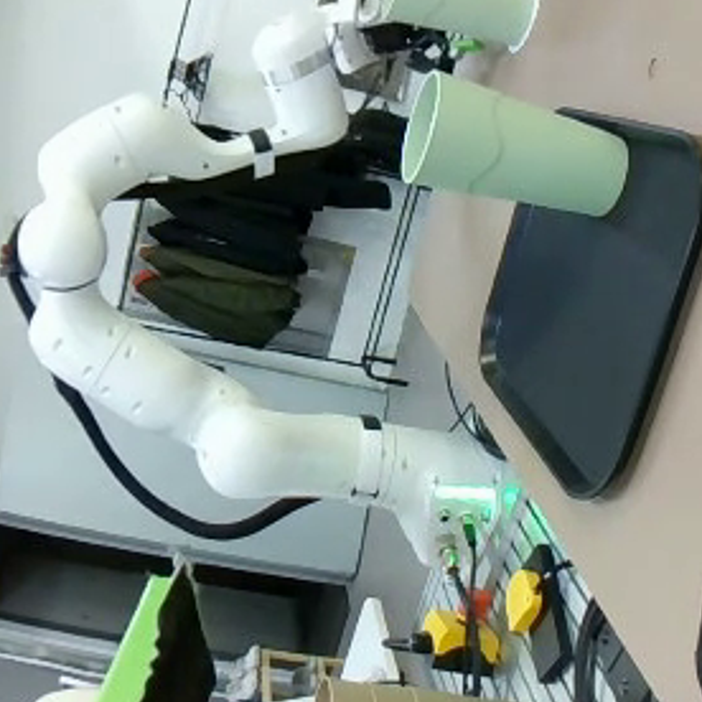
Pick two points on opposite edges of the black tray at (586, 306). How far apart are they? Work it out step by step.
Real size ≈ 26.3 cm
Edge pixels: (540, 454), (641, 126)
Apparent size = √((641 - 540)² + (454 - 126)²) = 343 px
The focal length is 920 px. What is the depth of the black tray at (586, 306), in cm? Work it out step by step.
Distance = focal length · real size / apparent size = 920 · 26.3 / 343 = 70.5 cm
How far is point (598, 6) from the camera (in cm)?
80.3
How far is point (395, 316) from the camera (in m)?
4.727
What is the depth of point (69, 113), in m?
4.159
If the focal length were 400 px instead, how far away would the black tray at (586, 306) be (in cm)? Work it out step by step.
Distance = focal length · real size / apparent size = 400 · 26.3 / 343 = 30.7 cm
